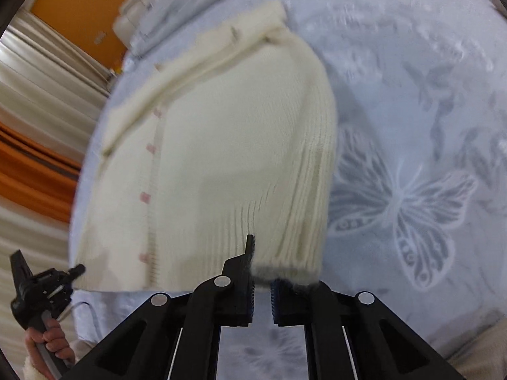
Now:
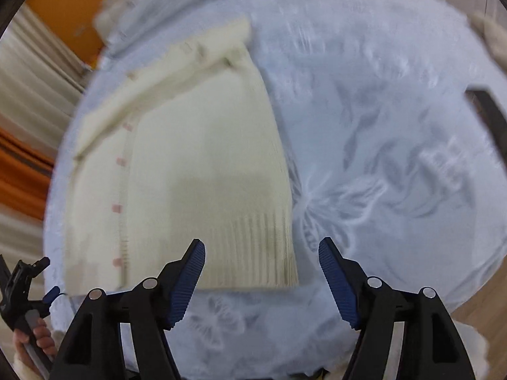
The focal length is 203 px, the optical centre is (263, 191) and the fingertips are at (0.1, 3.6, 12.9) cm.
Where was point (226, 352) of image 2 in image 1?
out of view
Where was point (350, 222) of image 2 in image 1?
[448, 226]
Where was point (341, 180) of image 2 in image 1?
[434, 174]
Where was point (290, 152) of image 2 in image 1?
[372, 140]
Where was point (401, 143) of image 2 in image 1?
[482, 131]
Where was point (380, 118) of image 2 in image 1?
[456, 102]
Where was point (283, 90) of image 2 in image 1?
[346, 69]
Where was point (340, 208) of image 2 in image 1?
[435, 209]
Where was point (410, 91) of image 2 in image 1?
[474, 74]
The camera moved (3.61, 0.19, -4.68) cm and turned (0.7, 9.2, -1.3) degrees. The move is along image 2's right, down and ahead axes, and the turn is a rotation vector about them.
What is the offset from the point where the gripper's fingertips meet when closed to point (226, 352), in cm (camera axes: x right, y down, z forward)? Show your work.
In image 1: out of view, so can't triangulate
Depth ≈ 14.9 cm
Right of the camera ≈ -3.6 cm
Down from the camera ≈ 15.7 cm
Offset = (right, down, depth) − fingertips = (-3.6, 15.7, 14.9) − (0.1, 3.6, 12.9) = (-3.7, 12.1, 2.0) cm
Would closing now pinch that exact spot? no
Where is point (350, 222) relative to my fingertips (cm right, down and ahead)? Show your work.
In image 1: (448, 226)
Lens distortion: too large to triangulate
Depth ≈ 16.1 cm
Right of the camera ≈ 7.4 cm
Down from the camera ≈ 2.6 cm
Offset = (right, down, depth) − fingertips = (7.4, 2.6, 16.1) − (0.1, 3.6, 12.9) = (7.3, -1.0, 3.2) cm
Would closing now pinch that exact spot? no
